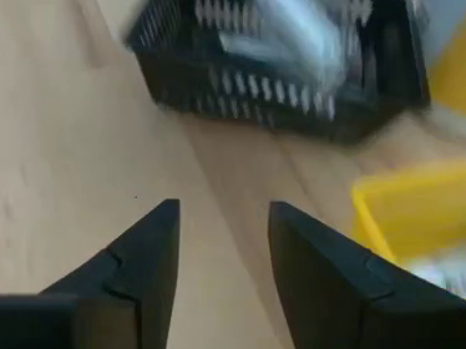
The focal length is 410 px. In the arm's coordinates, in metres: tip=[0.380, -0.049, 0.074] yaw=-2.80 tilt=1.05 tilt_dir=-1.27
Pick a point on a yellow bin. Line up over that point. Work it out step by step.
Yellow bin: at (427, 207)
Going straight down, the gripper lands at: (205, 315)
Offset right in the image ≈ 0.095 m
Offset up in the image ≈ 0.036 m
Image right, in the arm's axes = (cos(yaw), sin(yaw)) = (cos(-2.80), sin(-2.80)) = (-0.942, -0.335)
Image up, in the arm's axes = (-sin(yaw), cos(yaw)) = (0.335, -0.942)
Move = offset right × image right + offset up × image up = 0.095 × (-0.942, -0.335) + 0.036 × (0.335, -0.942) = (-0.077, -0.066) m
Target = tip + move = (0.380, -0.049) + (-0.077, -0.066) = (0.303, -0.115) m
Length of the move = √((-0.077)² + (-0.066)²) = 0.101 m
Lined up to begin with (within 0.02 m)? 0.101 ≥ 0.02, so no
